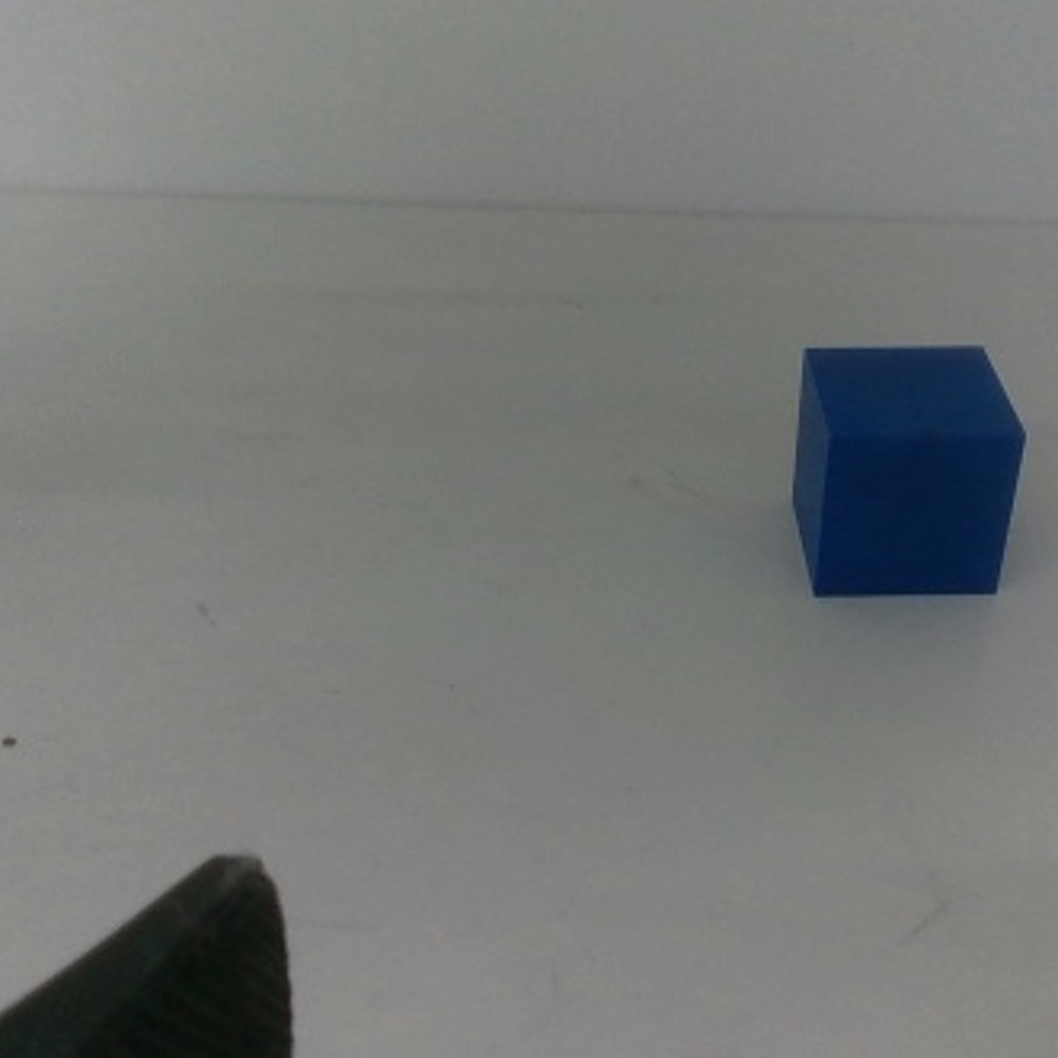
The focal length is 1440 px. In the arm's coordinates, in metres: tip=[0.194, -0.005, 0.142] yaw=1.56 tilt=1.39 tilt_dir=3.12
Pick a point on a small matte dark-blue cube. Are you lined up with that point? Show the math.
Small matte dark-blue cube: at (909, 420)
Going straight down, the gripper lands: below the image
Offset right in the image ≈ 0.063 m
Offset up in the image ≈ 0.259 m
Image right, in the arm's axes = (cos(yaw), sin(yaw)) = (cos(1.56), sin(1.56)) = (0.011, 1.000)
Image up, in the arm's axes = (-sin(yaw), cos(yaw)) = (-1.000, 0.011)
Move = offset right * image right + offset up * image up = 0.063 * (0.011, 1.000) + 0.259 * (-1.000, 0.011) = (-0.258, 0.066) m
Goal = tip + move = (0.194, -0.005) + (-0.258, 0.066) = (-0.064, 0.061) m
Length of the move = sqrt((-0.258)^2 + 0.066^2) = 0.266 m
Lined up (within 0.02 m)? 0.266 >= 0.02, so no
